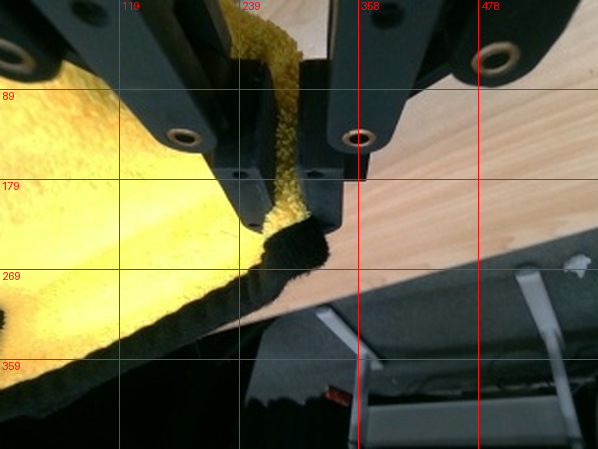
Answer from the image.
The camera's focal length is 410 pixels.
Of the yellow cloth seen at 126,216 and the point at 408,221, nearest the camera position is the yellow cloth seen at 126,216.
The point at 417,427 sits 1.446 metres from the camera.
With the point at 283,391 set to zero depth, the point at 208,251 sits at -2.170 metres.
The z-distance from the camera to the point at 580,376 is 1.472 metres.
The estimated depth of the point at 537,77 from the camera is 0.223 metres.
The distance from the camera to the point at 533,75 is 0.223 metres.
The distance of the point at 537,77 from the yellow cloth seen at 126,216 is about 0.228 metres.
